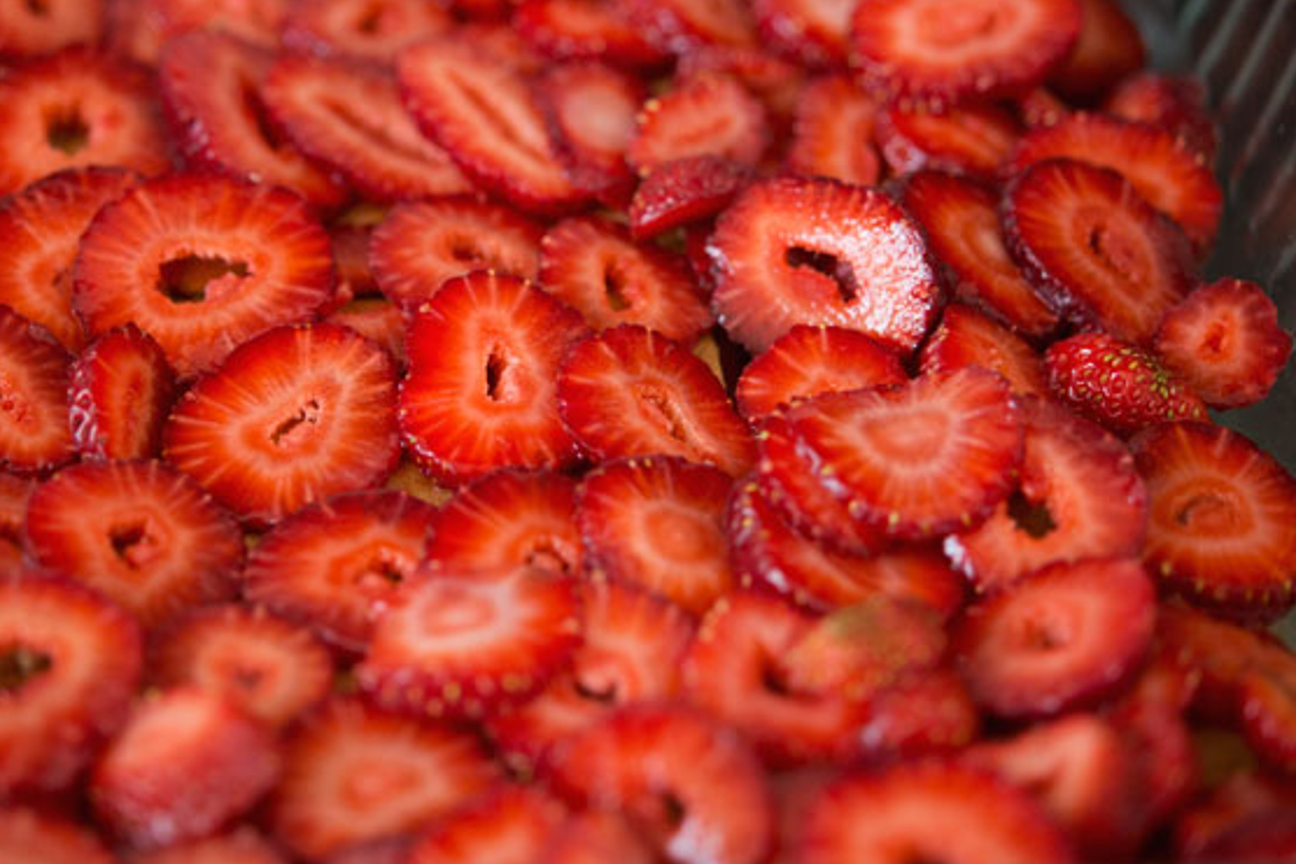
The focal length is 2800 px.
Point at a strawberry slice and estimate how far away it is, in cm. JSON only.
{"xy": [201, 266], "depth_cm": 37.6}
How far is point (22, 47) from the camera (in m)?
0.41
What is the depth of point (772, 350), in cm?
35.7
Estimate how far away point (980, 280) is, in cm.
37.0
